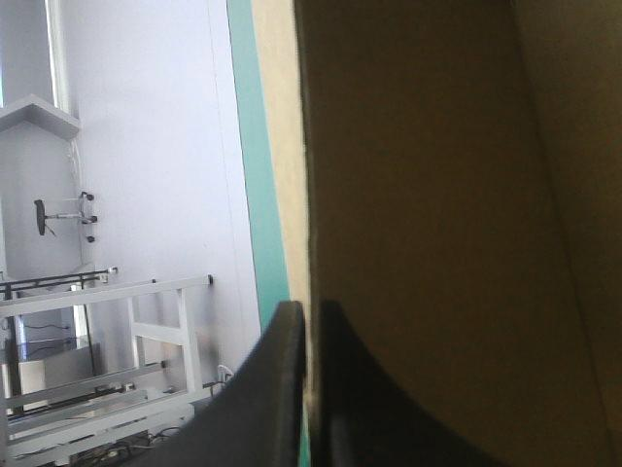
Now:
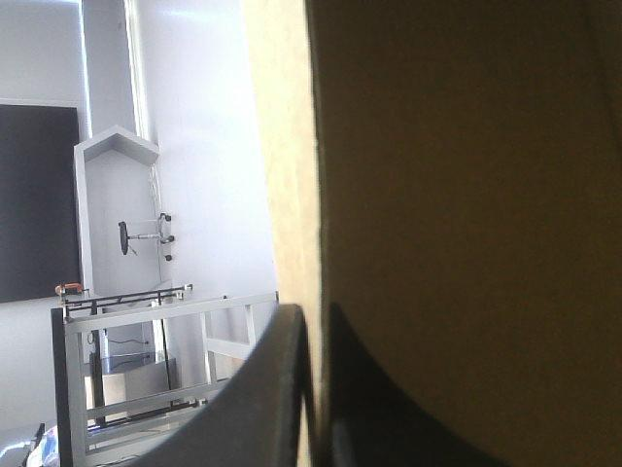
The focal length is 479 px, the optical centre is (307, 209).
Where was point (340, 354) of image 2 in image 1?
on the gripper
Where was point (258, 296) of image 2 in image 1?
[190, 279]
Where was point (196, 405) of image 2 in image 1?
[123, 390]
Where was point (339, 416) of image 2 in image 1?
on the gripper
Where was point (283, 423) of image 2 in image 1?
on the gripper
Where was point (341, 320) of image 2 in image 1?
on the gripper
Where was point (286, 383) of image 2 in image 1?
on the gripper
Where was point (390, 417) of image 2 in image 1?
on the gripper
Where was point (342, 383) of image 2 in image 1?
on the gripper
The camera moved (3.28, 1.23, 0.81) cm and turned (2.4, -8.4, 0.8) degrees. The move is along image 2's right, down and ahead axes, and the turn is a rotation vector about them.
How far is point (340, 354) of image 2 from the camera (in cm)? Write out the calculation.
Same point in image 1: it moves with the camera, so can't triangulate
Depth by eye ≈ 8.9 cm
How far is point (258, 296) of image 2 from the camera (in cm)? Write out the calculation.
Same point in image 1: (190, 279)
Lens distortion: small
With the camera's turn undone = (190, 279) rotated by (-2.4, 8.4, -0.8) degrees = (263, 299)
Disparity in x = 263 − 258 = 5 px, too small to triangulate
Depth by eye ≈ 307.3 cm
